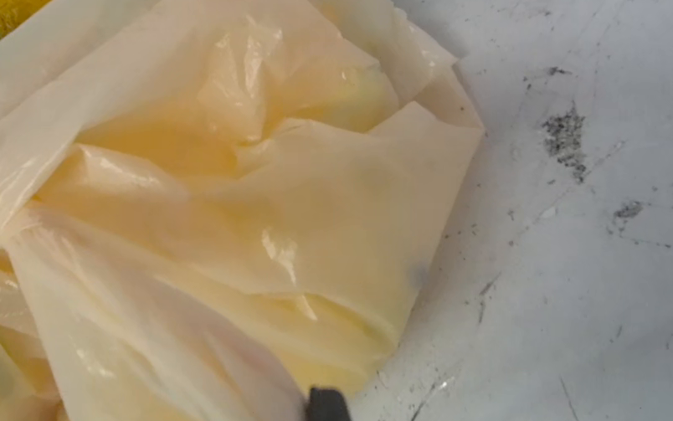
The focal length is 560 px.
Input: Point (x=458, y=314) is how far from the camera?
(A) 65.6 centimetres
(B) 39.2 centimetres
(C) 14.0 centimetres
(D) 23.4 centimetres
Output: D
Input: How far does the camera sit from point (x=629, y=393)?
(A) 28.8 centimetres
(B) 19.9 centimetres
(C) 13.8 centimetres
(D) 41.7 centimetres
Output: B
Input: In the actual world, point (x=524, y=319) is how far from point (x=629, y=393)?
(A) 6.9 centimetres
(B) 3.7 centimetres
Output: B
